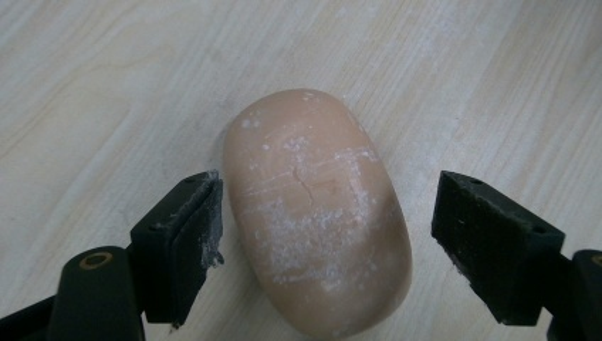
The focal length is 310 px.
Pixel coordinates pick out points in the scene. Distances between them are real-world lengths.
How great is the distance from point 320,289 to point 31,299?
0.111m

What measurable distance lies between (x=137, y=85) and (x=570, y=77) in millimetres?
203

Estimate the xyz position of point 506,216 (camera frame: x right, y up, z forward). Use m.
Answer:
(0.046, -0.010, 0.068)

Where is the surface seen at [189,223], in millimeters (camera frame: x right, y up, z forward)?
(-26, -13, 72)

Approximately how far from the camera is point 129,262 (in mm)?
64

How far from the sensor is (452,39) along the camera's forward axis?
147 mm

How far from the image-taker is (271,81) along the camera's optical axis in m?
0.137

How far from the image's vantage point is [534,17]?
0.499 feet

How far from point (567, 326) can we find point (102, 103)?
164mm

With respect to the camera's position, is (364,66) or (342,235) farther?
(364,66)

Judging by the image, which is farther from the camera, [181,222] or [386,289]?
[386,289]

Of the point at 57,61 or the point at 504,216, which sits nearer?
the point at 504,216

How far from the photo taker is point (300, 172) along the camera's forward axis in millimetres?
102

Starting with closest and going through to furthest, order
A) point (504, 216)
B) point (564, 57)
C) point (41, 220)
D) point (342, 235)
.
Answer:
point (504, 216)
point (342, 235)
point (41, 220)
point (564, 57)

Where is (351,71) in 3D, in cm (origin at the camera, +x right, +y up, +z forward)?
(2.4, 4.5, 14.0)

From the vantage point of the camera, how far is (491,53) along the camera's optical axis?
0.147 metres

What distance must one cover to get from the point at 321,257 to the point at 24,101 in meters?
0.137

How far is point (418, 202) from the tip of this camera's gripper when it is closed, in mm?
47

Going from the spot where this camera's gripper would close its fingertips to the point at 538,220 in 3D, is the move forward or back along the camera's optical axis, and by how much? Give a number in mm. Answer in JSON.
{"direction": "back", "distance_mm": 46}

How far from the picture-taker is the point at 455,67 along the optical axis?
0.145 metres

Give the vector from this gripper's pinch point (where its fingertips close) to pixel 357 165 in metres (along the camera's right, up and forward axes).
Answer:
(0.009, 0.008, -0.007)

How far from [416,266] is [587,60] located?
134mm

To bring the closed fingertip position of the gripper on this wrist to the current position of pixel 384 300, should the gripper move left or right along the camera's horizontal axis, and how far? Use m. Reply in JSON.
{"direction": "right", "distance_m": 0.017}

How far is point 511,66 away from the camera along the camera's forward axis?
147 millimetres

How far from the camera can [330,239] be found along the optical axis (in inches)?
3.93

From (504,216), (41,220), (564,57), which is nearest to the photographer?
(504,216)

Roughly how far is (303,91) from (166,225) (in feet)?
0.236
